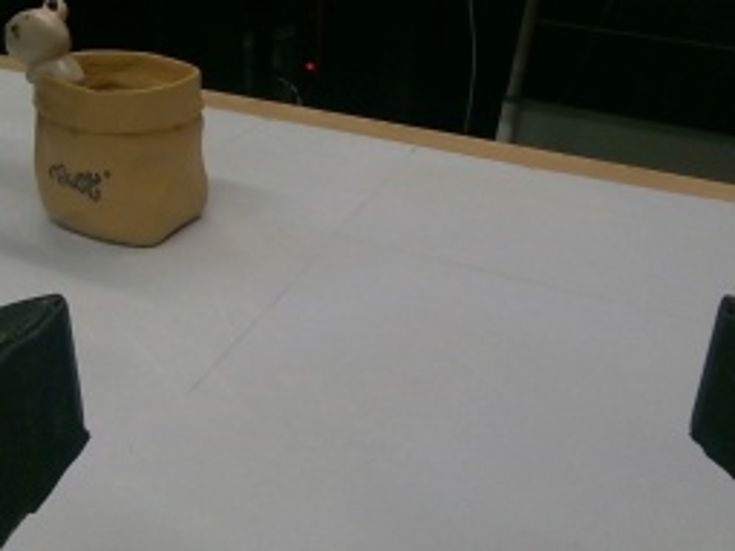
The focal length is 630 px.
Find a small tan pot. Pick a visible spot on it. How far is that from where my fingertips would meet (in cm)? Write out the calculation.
Where the fingertips would meet: pixel (382, 336), depth ≈ 11.2 cm
Small tan pot: pixel (119, 168), depth ≈ 28.4 cm
Forward = object depth - fingertip depth = 28.4 - 11.2 = 17.2 cm
Right of the fingertips ≈ -10.6 cm
Down from the fingertips ≈ -6.6 cm
Distance = √(forward² + right² + down²) = √(17.2² + (-10.6)² + (-6.6)²) = 21.3 cm
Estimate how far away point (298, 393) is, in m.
0.227
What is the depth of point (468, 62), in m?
1.637
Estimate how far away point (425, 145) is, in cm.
49.8
